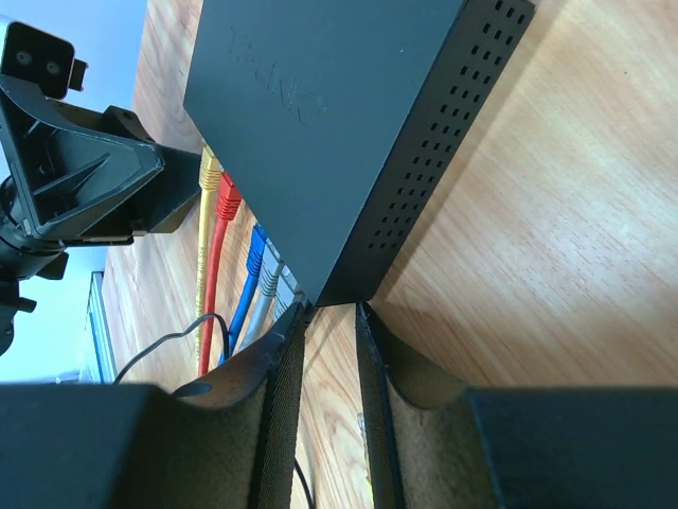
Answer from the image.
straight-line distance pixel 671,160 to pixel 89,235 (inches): 10.8
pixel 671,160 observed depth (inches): 3.1
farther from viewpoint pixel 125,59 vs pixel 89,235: pixel 125,59
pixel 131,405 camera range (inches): 1.3
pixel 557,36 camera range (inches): 3.7
